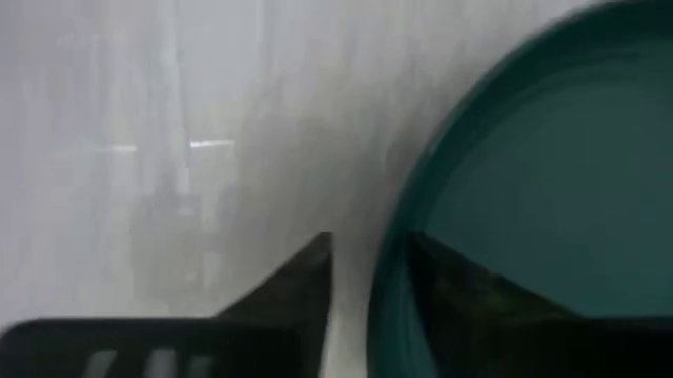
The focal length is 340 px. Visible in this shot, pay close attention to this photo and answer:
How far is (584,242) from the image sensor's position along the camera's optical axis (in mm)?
138

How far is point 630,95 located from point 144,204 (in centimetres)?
18.6

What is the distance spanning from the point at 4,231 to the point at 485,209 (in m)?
0.16

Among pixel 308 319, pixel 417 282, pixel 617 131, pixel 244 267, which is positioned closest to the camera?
pixel 308 319

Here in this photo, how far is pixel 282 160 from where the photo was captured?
0.379ft

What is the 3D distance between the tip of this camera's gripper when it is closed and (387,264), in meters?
0.01

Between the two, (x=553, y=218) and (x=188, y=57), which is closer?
(x=188, y=57)

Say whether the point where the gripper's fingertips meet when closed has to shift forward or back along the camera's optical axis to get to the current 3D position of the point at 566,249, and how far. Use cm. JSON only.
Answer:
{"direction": "forward", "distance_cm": 2.7}

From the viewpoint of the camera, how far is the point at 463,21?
124mm

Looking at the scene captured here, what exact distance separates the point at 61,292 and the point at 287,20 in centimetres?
11.2

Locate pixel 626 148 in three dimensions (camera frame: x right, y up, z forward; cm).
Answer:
(11.7, 1.8, 13.7)

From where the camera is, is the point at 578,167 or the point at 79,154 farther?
the point at 578,167

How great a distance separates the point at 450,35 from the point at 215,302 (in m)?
0.13

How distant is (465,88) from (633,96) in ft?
0.24

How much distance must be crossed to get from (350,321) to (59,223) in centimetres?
10.0

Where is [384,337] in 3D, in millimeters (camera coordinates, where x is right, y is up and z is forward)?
(16, -52, 121)

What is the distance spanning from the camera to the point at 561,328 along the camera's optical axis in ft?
0.14

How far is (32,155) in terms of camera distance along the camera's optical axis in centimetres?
10.1

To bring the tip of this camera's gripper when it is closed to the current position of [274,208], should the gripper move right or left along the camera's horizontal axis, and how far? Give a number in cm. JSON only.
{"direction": "left", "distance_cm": 3.2}

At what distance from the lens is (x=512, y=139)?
12.8 cm

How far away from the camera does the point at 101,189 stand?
0.10m

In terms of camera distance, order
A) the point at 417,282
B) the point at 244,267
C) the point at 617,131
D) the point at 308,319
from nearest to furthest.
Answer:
the point at 308,319, the point at 417,282, the point at 244,267, the point at 617,131

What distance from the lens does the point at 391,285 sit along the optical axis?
12.0 centimetres

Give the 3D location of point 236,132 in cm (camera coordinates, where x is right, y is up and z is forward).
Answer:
(-3.4, 2.0, 11.2)

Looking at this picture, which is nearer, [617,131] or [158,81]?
[158,81]

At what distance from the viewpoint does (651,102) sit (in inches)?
5.36

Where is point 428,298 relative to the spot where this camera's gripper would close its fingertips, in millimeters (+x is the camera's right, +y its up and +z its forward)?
(12, -8, -23)
